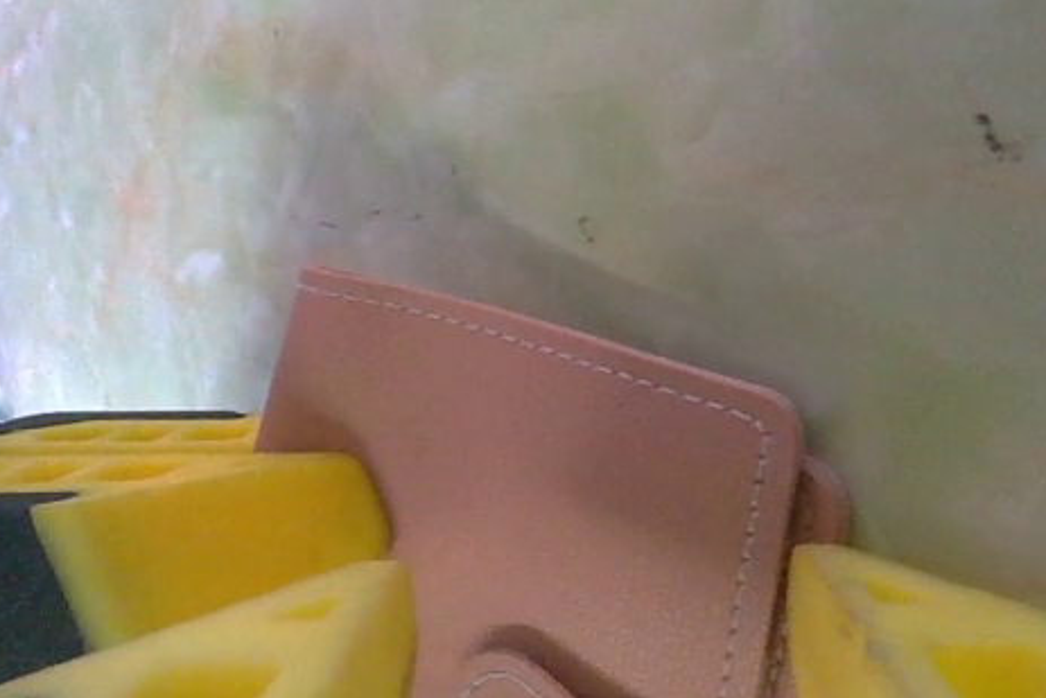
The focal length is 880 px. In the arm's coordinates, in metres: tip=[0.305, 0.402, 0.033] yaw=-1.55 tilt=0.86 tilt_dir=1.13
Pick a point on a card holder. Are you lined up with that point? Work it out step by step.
Card holder: pixel (579, 477)
Where the gripper would land if lowered straight down: (652, 570)
Offset right in the picture: about -0.010 m
Offset up in the picture: about 0.008 m
Picture right, in the arm's axes = (cos(yaw), sin(yaw)) = (cos(-1.55), sin(-1.55)) = (0.021, -1.000)
Picture up, in the arm's axes = (-sin(yaw), cos(yaw)) = (1.000, 0.021)
Move = offset right * picture right + offset up * picture up = -0.010 * (0.021, -1.000) + 0.008 * (1.000, 0.021) = (0.008, 0.010) m
New position = tip + move = (0.305, 0.402) + (0.008, 0.010) = (0.313, 0.412) m
Distance to move = sqrt(0.008^2 + 0.010^2) = 0.013 m
Lined up (within 0.02 m)? 0.013 < 0.02, so yes
